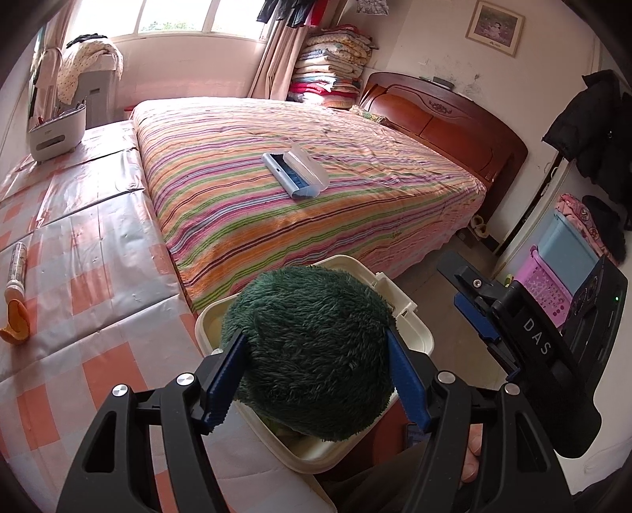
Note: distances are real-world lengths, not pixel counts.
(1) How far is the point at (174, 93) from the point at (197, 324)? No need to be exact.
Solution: Around 270 cm
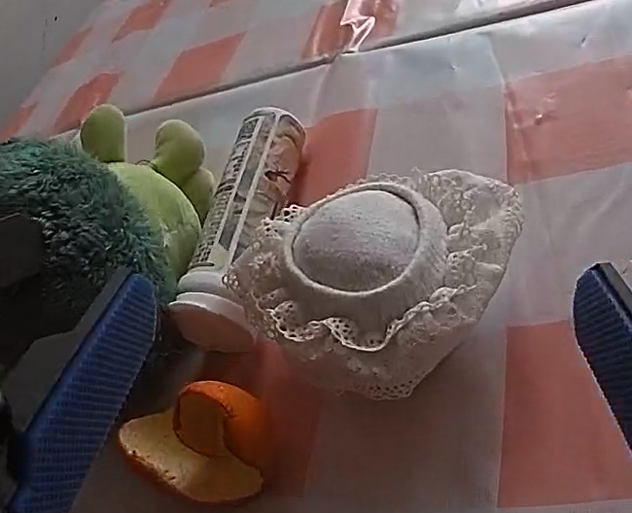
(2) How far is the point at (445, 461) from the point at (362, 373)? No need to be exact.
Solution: Around 4 cm
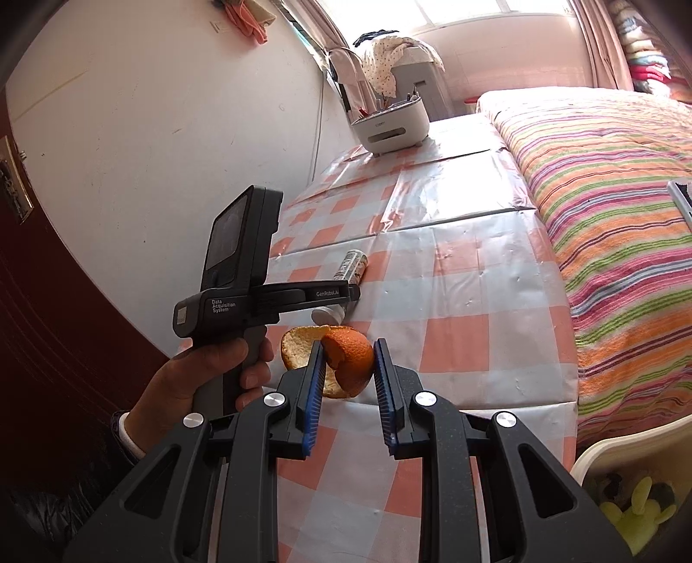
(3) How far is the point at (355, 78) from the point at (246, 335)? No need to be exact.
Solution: Around 159 cm
